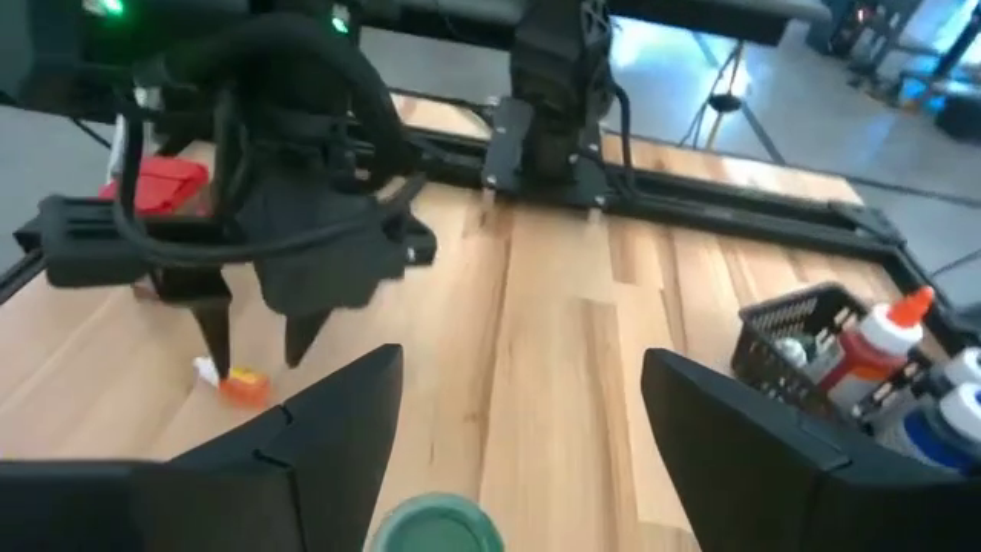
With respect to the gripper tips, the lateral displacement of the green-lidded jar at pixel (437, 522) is 2.7 cm left.
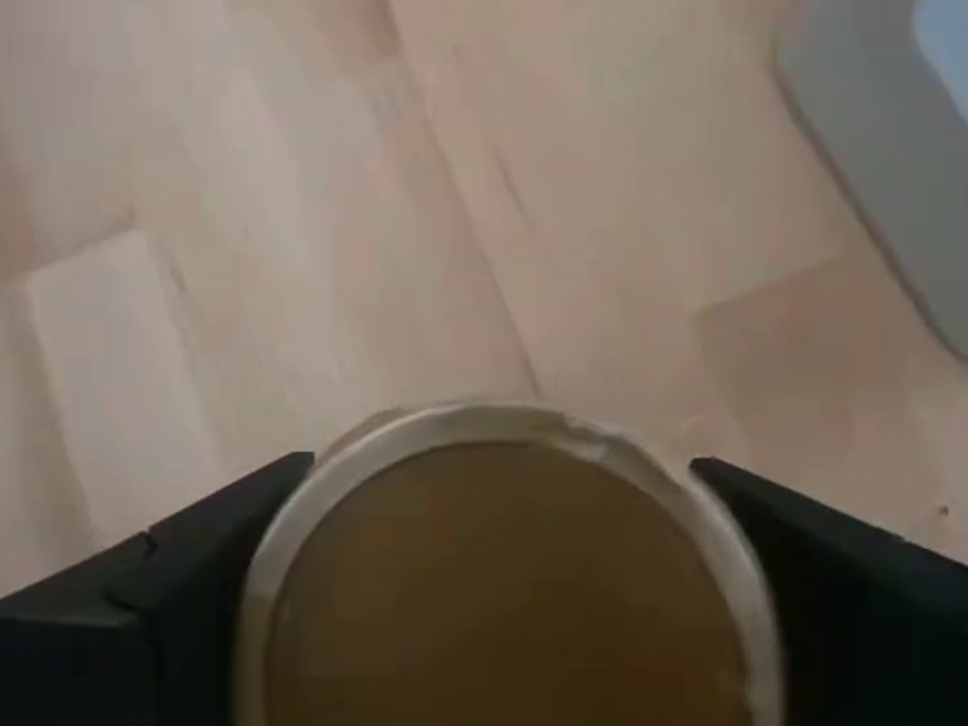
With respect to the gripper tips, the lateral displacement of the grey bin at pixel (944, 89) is 12.8 cm right.
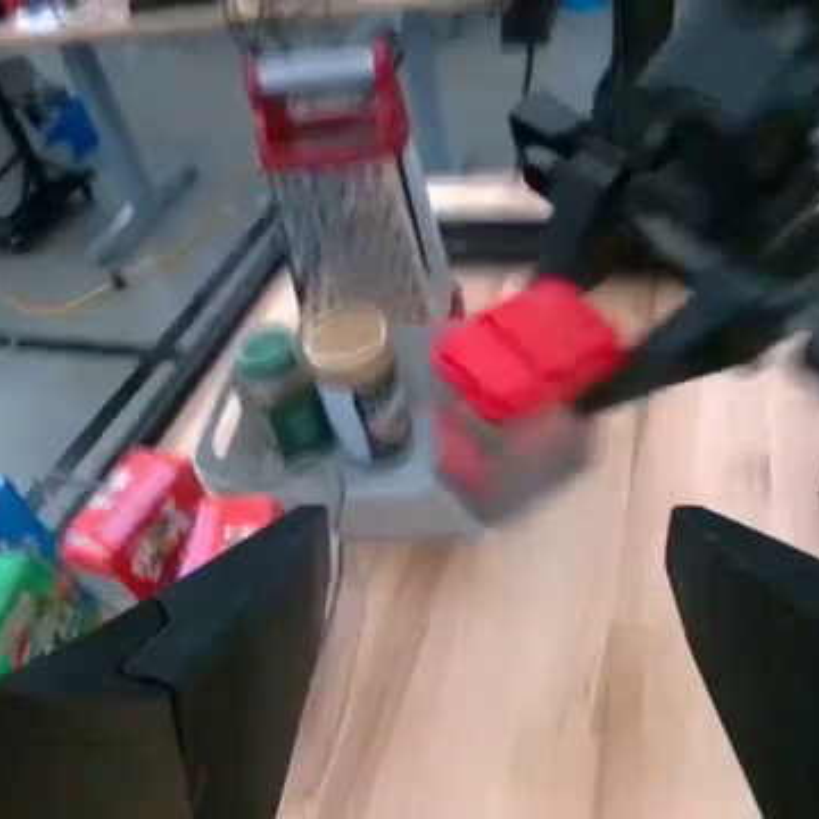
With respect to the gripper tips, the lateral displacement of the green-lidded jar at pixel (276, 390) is 12.3 cm left.
